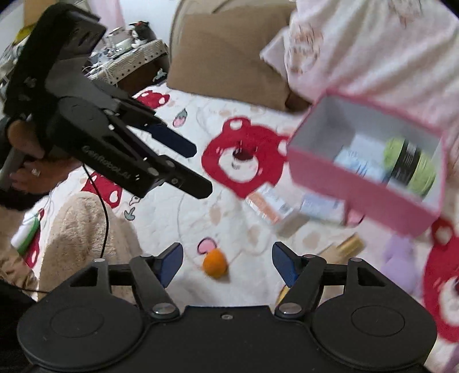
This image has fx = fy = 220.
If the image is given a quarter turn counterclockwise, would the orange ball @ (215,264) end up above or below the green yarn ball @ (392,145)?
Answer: Below.
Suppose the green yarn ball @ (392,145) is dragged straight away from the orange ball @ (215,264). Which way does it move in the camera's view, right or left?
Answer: Right.
